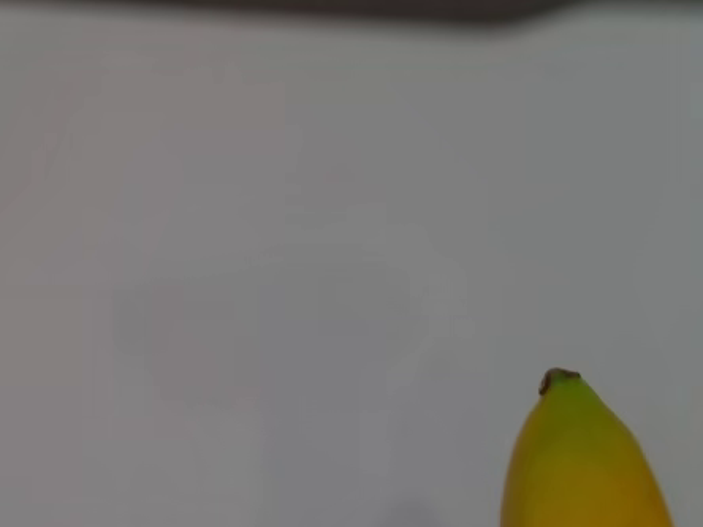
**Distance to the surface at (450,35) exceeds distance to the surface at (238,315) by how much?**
How much farther the surface at (450,35) is than the surface at (238,315) from the camera: 65 millimetres.

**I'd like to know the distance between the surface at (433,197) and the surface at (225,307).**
The estimated distance from the surface at (225,307) to the surface at (433,197) is 99 millimetres.

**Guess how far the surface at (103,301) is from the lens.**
In this image, the depth of the surface at (103,301) is roughly 386 millimetres.

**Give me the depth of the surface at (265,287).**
Relative to the camera, the surface at (265,287) sits at a depth of 391 millimetres.

